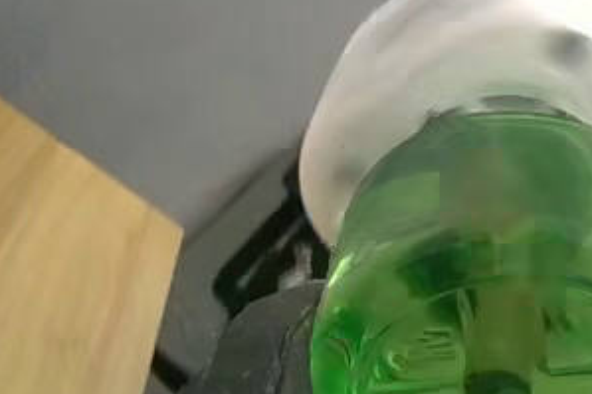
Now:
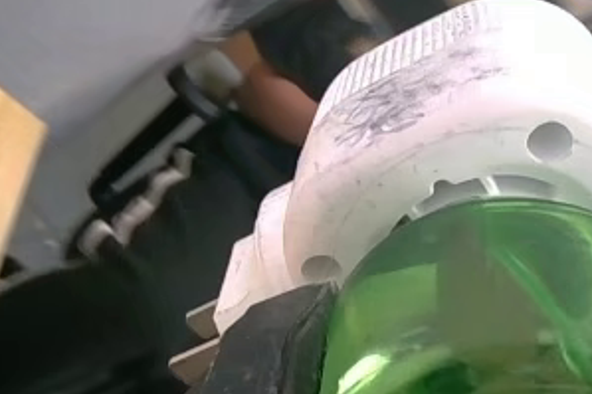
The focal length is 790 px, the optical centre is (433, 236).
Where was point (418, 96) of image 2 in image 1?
moved
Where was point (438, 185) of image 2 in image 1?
moved
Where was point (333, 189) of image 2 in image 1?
moved
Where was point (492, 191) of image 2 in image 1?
moved
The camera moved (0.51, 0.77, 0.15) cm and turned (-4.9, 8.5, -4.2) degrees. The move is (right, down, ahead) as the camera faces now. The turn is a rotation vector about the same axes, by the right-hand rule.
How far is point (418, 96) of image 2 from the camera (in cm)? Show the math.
Same point in image 1: it moved, so can't triangulate
Depth by eye ~ 10.3 cm
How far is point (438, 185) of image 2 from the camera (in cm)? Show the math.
Same point in image 1: it moved, so can't triangulate
Depth by eye ~ 10.1 cm
